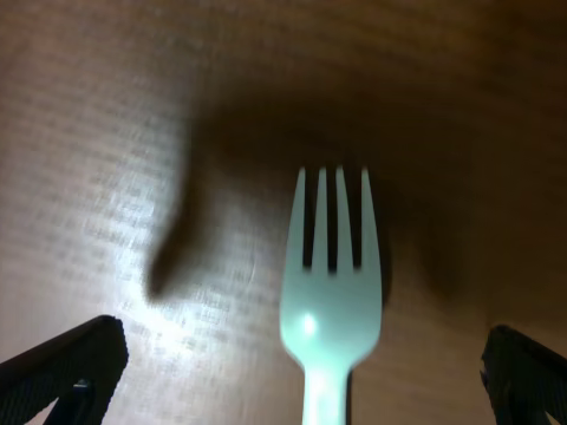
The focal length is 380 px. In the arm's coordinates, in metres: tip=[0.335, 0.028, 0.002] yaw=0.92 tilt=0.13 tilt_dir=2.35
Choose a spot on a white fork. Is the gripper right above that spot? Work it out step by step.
White fork: pixel (330, 300)
Going straight down, the gripper lands at: (300, 342)
Gap right in the picture ≈ 0.007 m
Gap up in the picture ≈ 0.010 m
Picture right, in the arm's axes = (cos(yaw), sin(yaw)) = (cos(0.92), sin(0.92)) = (0.606, 0.796)
Picture up, in the arm's axes = (-sin(yaw), cos(yaw)) = (-0.796, 0.606)
Move = gap right × picture right + gap up × picture up = 0.007 × (0.606, 0.796) + 0.010 × (-0.796, 0.606) = (-0.004, 0.012) m
Goal = tip + move = (0.335, 0.028) + (-0.004, 0.012) = (0.331, 0.040) m
Distance to move = √((-0.004)² + 0.012²) = 0.013 m
Lined up (within 0.02 m)? 0.013 < 0.02, so yes
